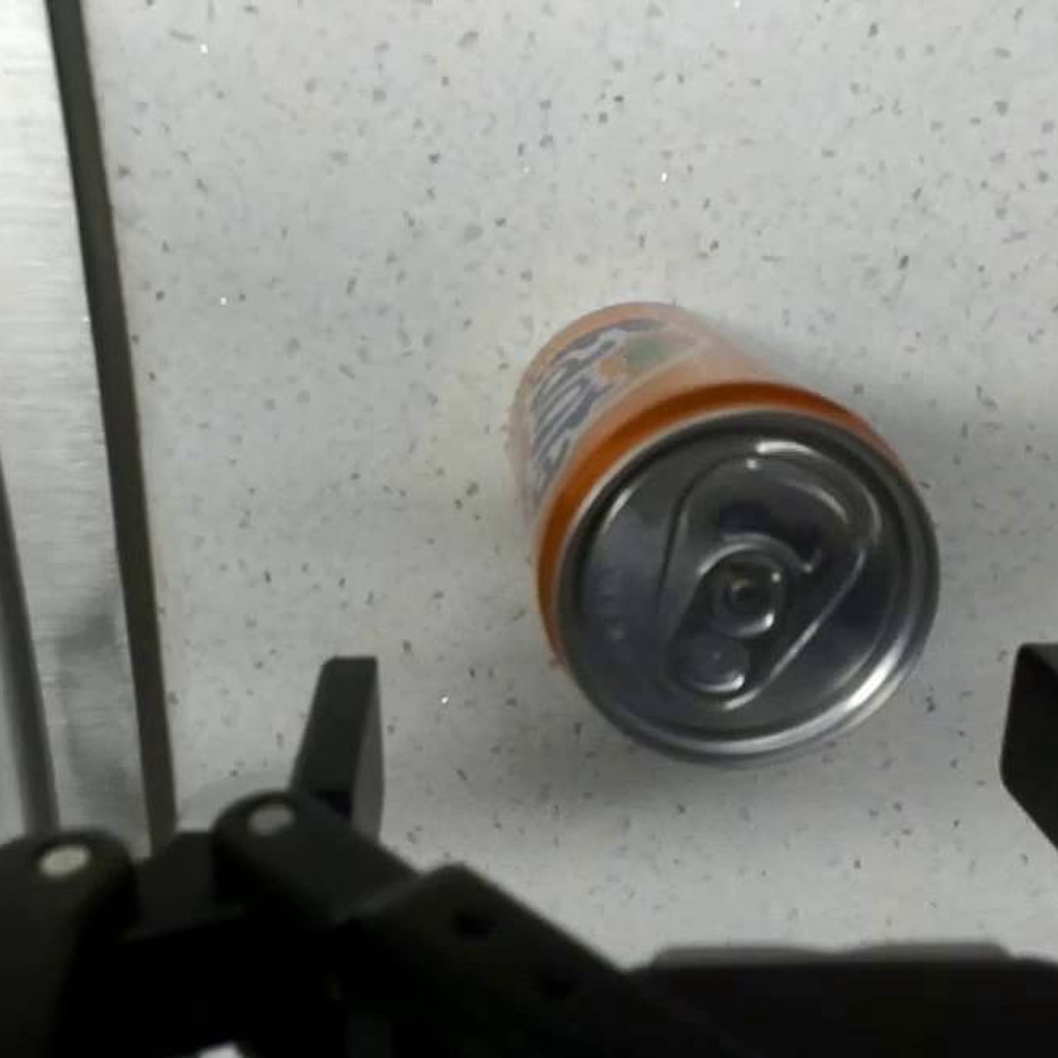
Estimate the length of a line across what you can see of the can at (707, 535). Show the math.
Real size: about 5.3 cm
Opposite edges: (602, 711), (798, 387)
Size in pixels = sqrt((798 - 602)^2 + (711 - 387)^2) = 379 px
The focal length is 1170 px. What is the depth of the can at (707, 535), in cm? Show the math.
Depth = focal length * real size / size in pixels = 1170 * 5.3 / 379 = 16.4 cm
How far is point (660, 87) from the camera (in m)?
0.236
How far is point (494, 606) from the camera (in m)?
0.274
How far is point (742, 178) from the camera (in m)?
0.242
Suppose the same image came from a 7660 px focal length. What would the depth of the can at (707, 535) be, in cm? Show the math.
Depth = focal length * real size / size in pixels = 7660 * 5.3 / 379 = 107.1 cm
